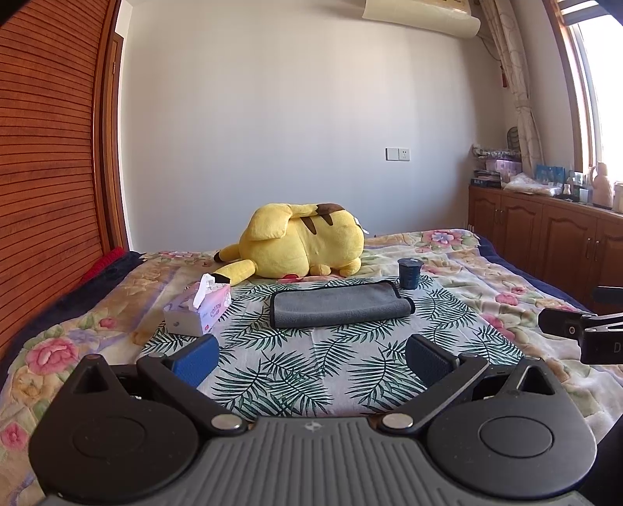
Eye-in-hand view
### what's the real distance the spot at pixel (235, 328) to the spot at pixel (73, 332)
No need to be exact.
About 35 cm.

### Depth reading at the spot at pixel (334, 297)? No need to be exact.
About 62 cm.

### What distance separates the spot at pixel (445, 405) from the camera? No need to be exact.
About 7 cm.

